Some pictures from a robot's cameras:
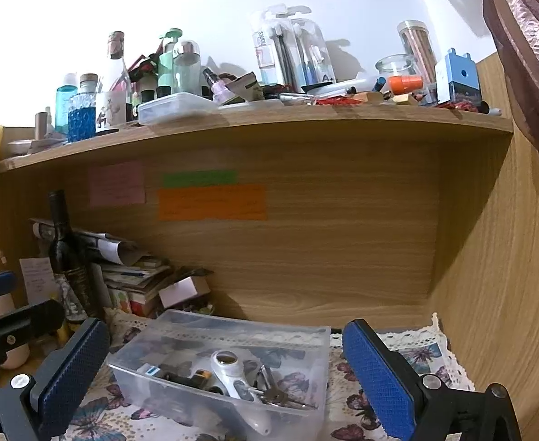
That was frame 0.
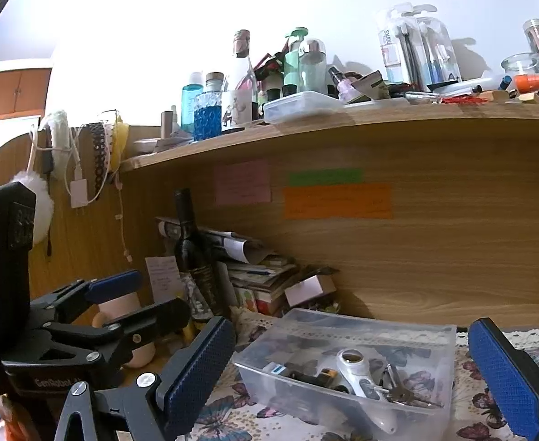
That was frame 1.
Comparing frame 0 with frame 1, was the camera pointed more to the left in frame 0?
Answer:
no
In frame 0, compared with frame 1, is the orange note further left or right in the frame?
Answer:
left
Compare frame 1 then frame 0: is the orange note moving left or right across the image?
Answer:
left
